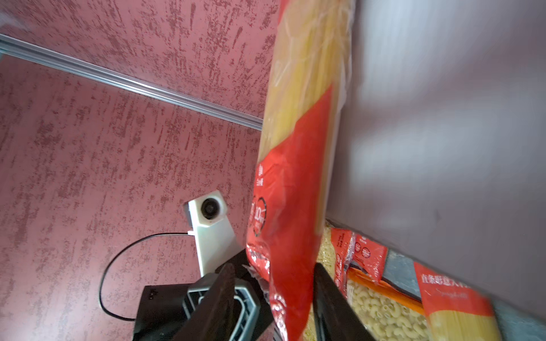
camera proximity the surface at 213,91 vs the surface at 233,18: the surface at 233,18
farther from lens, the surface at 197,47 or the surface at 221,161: the surface at 221,161
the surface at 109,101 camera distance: 605 millimetres
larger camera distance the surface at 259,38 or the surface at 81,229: the surface at 81,229
